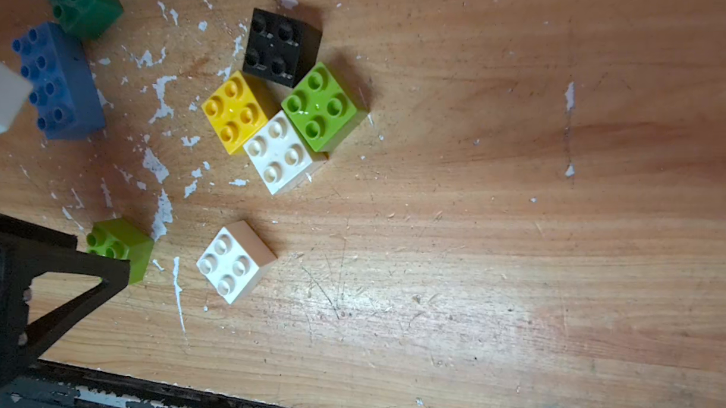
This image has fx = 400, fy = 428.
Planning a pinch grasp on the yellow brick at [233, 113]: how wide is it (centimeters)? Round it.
4 centimeters
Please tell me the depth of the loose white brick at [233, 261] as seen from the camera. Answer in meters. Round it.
0.24 meters
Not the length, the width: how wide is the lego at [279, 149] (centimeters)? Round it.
3 centimeters
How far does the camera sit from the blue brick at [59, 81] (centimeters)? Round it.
25 centimeters
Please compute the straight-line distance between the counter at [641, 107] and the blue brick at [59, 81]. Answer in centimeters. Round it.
34 centimeters
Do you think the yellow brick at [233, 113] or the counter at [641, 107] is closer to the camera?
the counter
